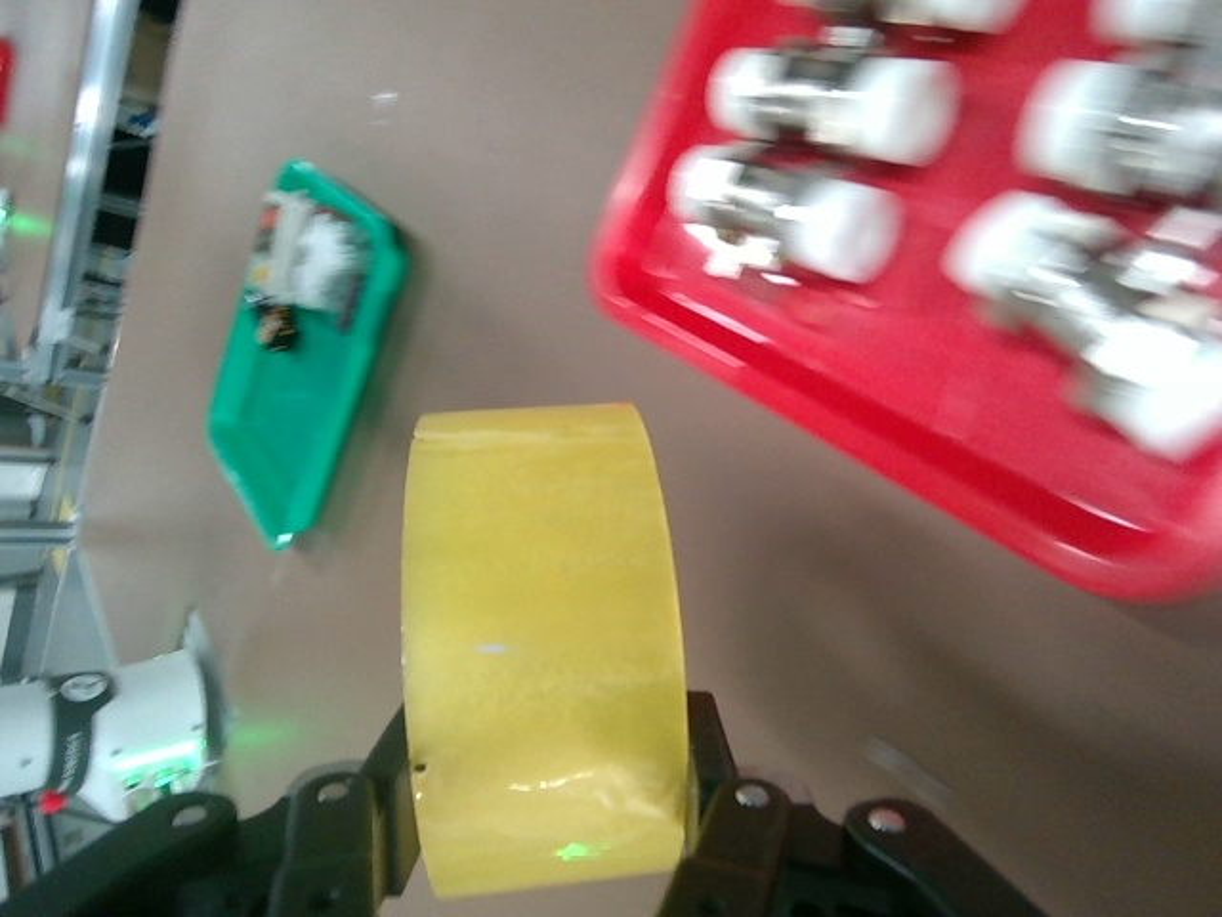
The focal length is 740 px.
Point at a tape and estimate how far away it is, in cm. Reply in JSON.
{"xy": [545, 688], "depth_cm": 12.5}
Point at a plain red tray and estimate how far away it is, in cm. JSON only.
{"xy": [888, 367], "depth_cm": 34.6}
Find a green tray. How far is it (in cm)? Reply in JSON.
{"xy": [287, 405], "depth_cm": 77.4}
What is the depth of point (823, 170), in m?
0.331
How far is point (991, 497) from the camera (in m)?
0.288
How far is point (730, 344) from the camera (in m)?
0.393
